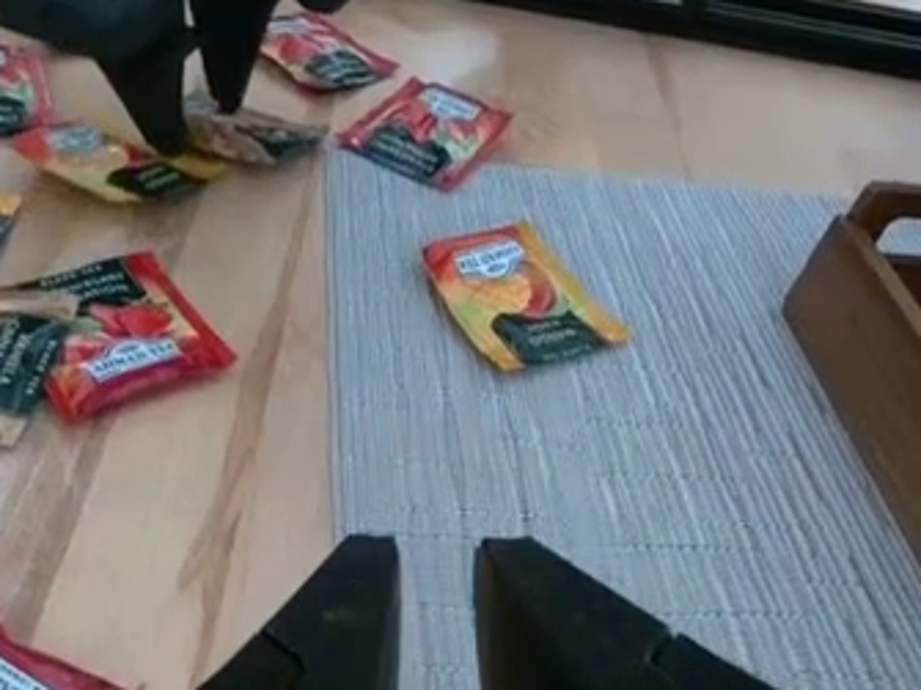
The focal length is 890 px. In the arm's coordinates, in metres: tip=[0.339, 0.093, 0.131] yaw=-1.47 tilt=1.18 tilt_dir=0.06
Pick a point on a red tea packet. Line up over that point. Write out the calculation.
Red tea packet: at (433, 133)
Going straight down, the gripper lands: below the image
Error right in the image ≈ 0.042 m
Error up in the image ≈ 0.343 m
Image right, in the arm's axes = (cos(yaw), sin(yaw)) = (cos(-1.47), sin(-1.47)) = (0.101, -0.995)
Image up, in the arm's axes = (-sin(yaw), cos(yaw)) = (0.995, 0.101)
Move = error right × image right + error up × image up = 0.042 × (0.101, -0.995) + 0.343 × (0.995, 0.101) = (0.346, -0.007) m
Target = tip + move = (0.339, 0.093) + (0.346, -0.007) = (0.685, 0.086) m
Length of the move = √(0.346² + (-0.007)²) = 0.346 m
Already lined up (within 0.02 m)? 0.346 ≥ 0.02, so no
